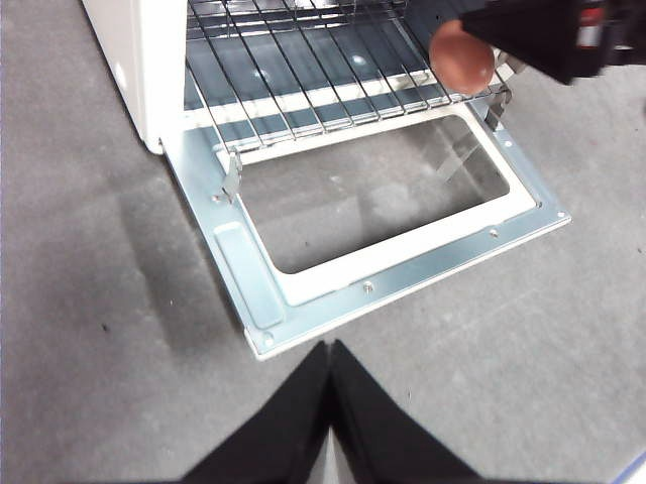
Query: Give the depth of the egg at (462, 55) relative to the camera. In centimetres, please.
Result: 31.6 cm
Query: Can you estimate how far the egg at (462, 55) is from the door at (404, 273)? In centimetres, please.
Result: 15.6 cm
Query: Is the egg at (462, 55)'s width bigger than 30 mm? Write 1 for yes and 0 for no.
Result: 1
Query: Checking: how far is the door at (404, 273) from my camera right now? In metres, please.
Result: 0.330 m
